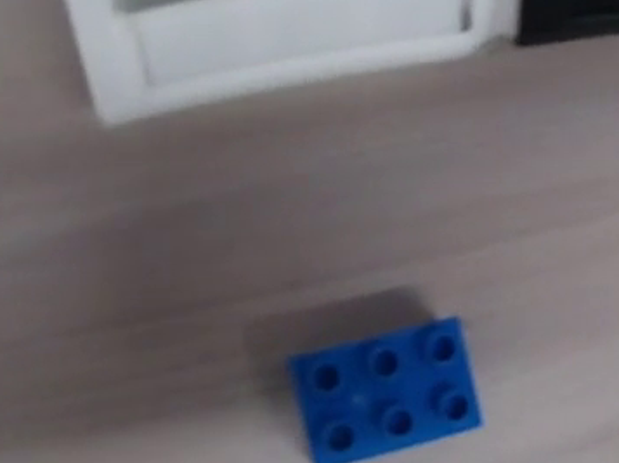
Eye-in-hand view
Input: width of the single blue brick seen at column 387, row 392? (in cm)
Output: 3.1
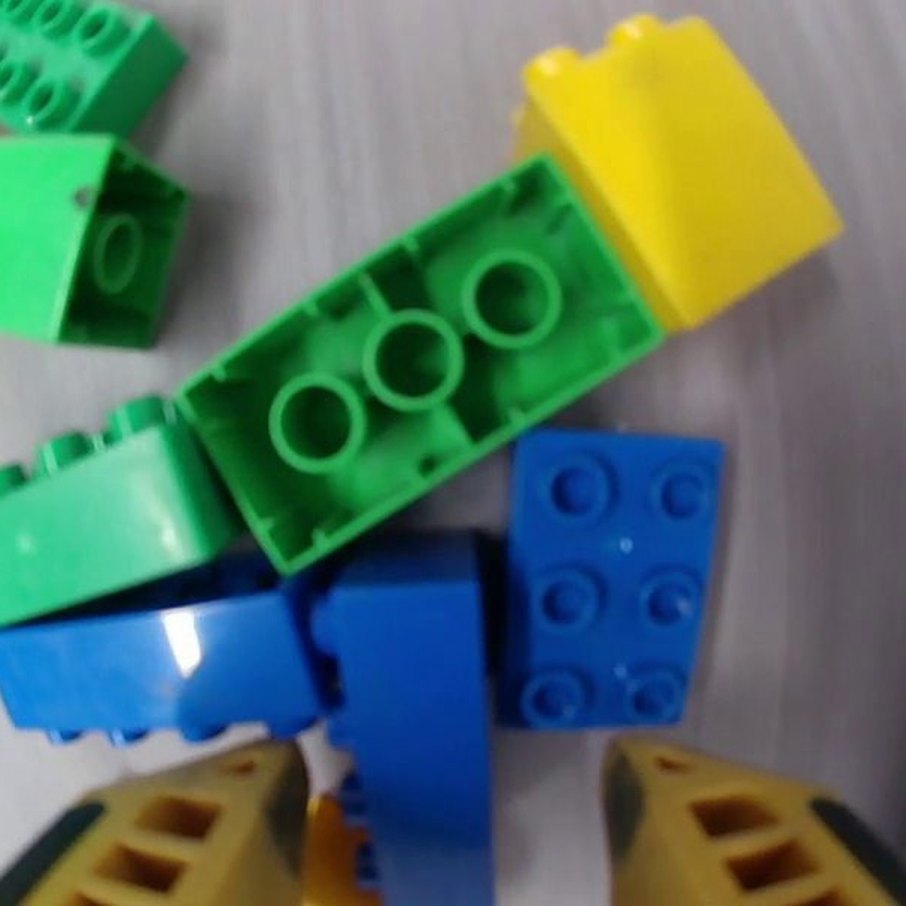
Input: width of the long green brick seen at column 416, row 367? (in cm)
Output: 3.1
